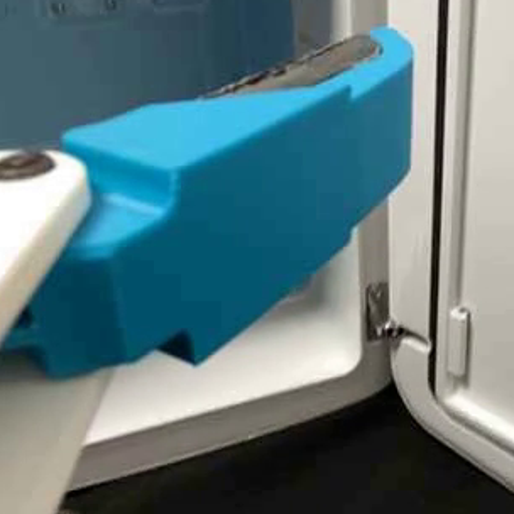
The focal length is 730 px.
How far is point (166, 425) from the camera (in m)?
0.358
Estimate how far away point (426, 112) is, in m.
0.315
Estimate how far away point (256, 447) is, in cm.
37.5
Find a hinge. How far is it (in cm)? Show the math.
Pixel: (379, 323)
Edges: (378, 282), (386, 339)
Span in the image = √((386 - 378)² + (339 - 282)²) = 58 px
Actual span ≈ 2.8 cm
Depth = focal length · actual span / span in the image = 730 · 2.8 / 58 = 35.2 cm
